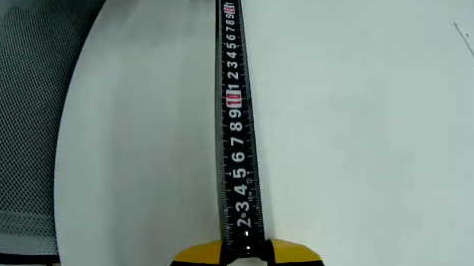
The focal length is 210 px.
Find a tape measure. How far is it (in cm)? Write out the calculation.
Location: (238, 174)
Edges: (217, 127), (253, 124)
Apparent size = √((253 - 217)² + (127 - 124)²) = 36 px
Actual size ≈ 2.3 cm
Depth = focal length × actual size / apparent size = 210 × 2.3 / 36 = 13.4 cm
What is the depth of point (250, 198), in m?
0.119
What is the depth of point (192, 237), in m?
0.130
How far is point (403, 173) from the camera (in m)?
0.137
